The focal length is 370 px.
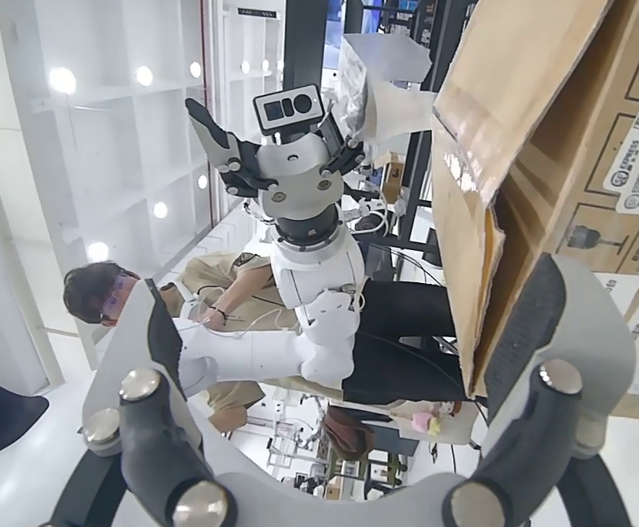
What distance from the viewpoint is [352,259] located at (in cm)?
43.8

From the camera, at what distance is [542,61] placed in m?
0.163

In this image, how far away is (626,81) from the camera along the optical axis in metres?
0.127

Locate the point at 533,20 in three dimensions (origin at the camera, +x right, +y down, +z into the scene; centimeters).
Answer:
(12.0, -13.6, 18.7)

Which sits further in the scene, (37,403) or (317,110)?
(37,403)

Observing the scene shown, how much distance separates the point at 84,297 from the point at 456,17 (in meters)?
1.431

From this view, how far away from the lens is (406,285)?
3.630 feet

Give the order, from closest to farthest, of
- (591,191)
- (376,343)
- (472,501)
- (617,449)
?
(472,501) < (591,191) < (617,449) < (376,343)

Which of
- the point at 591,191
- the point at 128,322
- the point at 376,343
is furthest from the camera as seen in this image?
the point at 376,343

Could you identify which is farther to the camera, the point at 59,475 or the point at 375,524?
the point at 59,475

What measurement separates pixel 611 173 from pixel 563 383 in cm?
13.5

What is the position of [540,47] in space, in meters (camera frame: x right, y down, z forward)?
(0.111, -0.109, 0.169)

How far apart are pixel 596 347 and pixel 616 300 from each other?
155mm

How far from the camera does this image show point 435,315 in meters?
1.043

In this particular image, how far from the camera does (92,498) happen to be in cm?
7.6

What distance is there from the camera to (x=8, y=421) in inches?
19.49

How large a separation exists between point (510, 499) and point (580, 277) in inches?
1.84

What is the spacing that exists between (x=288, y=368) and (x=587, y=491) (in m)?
0.689

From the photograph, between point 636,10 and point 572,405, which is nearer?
point 572,405

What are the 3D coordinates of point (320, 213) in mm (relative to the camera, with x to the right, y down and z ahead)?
(0, -40, 329)

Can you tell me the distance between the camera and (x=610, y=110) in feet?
0.440

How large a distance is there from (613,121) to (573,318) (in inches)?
4.72

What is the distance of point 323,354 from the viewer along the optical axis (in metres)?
0.711
